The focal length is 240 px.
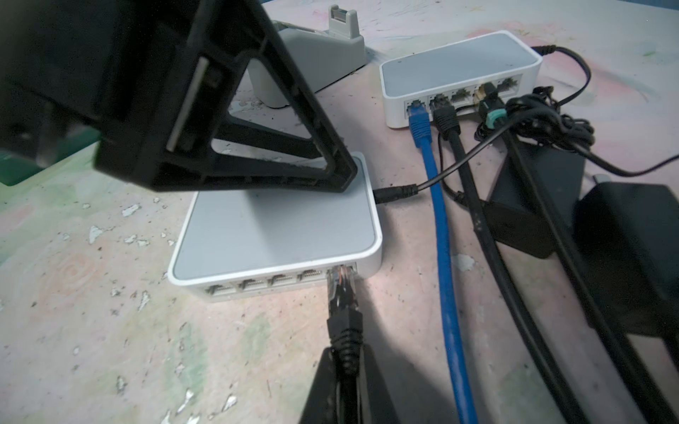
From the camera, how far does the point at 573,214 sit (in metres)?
0.105

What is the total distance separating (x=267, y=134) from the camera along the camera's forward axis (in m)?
0.136

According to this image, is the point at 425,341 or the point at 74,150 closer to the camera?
the point at 425,341

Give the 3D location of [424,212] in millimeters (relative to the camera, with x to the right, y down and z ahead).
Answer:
(48, -5, 144)

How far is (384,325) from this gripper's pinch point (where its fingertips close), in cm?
2.6

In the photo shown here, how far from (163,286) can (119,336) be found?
0.028m

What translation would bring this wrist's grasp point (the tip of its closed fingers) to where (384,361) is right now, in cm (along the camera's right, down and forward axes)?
(1.8, 0.6, 0.9)

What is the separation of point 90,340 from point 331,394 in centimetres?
13.9

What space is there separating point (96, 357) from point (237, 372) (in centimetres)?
7.6

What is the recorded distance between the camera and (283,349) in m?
0.110

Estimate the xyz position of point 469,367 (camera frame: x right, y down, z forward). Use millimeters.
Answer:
(51, 56, 99)

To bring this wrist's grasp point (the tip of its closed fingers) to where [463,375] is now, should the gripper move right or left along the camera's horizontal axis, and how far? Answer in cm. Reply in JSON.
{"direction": "right", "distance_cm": 4.3}

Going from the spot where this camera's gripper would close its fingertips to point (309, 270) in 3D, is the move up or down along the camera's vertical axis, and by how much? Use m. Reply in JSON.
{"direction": "up", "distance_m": 0.028}

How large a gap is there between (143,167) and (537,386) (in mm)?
156

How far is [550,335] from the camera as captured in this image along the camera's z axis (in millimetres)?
102

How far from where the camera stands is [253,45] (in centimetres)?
7.1

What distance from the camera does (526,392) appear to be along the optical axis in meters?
0.092

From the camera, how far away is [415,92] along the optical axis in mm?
169

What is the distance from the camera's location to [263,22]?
0.067 meters

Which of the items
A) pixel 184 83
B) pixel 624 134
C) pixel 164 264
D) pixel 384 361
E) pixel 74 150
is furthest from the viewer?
pixel 74 150

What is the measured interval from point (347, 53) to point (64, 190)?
0.272 metres

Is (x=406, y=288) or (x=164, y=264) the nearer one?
(x=406, y=288)

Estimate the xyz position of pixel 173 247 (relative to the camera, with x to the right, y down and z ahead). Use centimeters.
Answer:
(-10.9, 1.5, 15.0)

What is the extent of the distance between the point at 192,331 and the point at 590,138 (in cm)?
23.1

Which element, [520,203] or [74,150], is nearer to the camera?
[520,203]

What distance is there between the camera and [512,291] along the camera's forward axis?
0.320 feet

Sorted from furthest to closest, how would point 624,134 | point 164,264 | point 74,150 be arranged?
point 74,150 > point 624,134 > point 164,264
